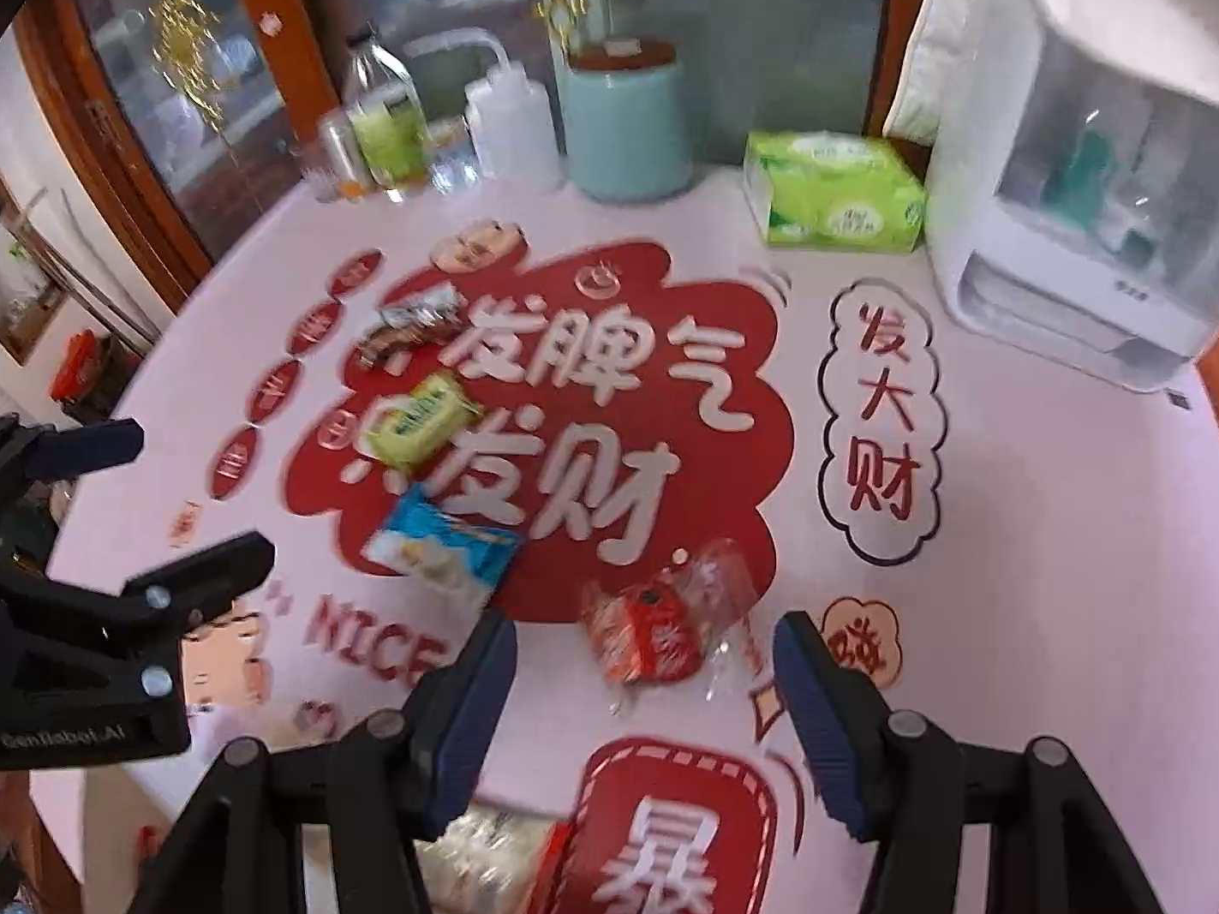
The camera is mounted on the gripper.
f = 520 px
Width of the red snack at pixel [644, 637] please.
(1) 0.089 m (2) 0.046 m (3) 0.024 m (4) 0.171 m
(2)

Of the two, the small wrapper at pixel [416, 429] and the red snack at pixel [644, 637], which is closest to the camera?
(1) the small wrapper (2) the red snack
(2)

